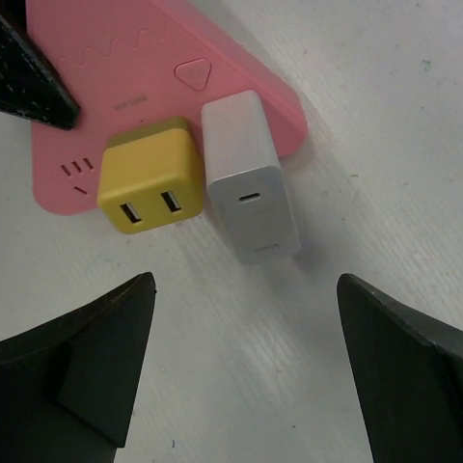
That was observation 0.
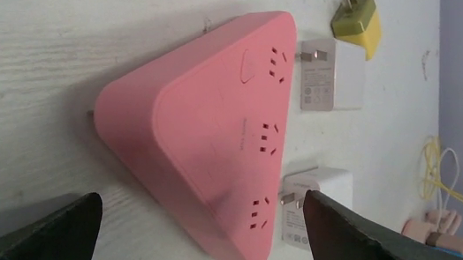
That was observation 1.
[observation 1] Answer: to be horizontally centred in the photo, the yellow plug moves left.
